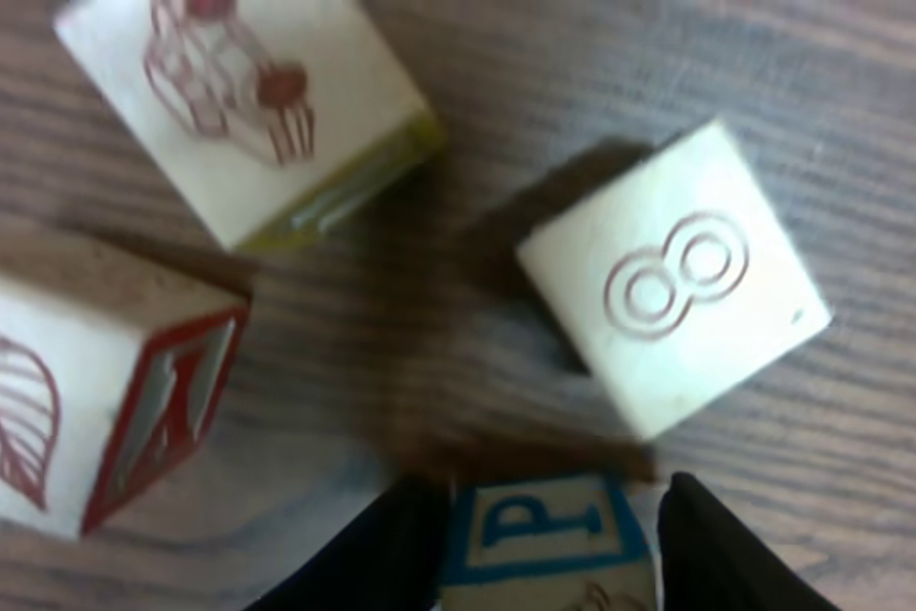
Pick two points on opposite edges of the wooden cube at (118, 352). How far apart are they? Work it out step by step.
True size ~ 4.1 cm
Edges: (118, 251), (118, 508)
Size in the image = 508 - 251 = 257 px
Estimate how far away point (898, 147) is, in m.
0.099
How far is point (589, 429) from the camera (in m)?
0.104
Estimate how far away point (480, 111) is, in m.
0.095
